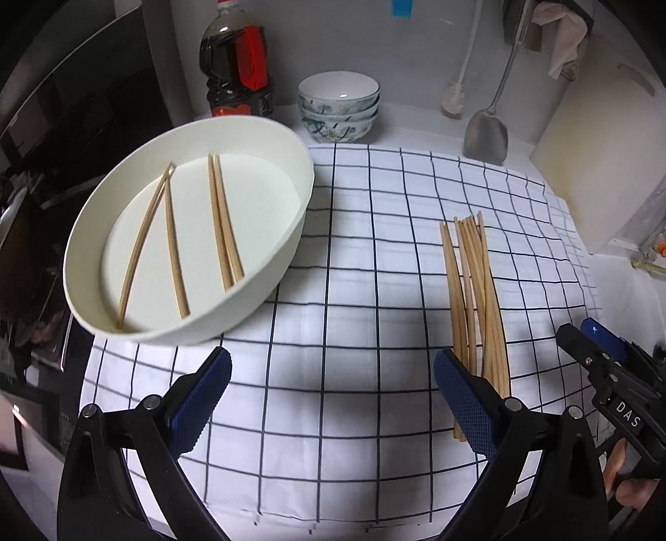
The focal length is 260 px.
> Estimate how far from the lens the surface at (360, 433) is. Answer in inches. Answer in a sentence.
The estimated depth of the surface at (360, 433) from the camera is 7.0 inches.
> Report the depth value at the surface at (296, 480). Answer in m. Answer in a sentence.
From where the picture was taken, the surface at (296, 480) is about 0.154 meters away.
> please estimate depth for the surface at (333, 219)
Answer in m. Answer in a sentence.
From where the picture was taken, the surface at (333, 219) is about 0.280 meters away.
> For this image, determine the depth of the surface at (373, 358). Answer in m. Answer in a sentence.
In camera coordinates, the surface at (373, 358) has a depth of 0.211 meters.
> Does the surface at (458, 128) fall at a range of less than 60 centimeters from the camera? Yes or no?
Yes
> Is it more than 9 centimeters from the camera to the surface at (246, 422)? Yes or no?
Yes
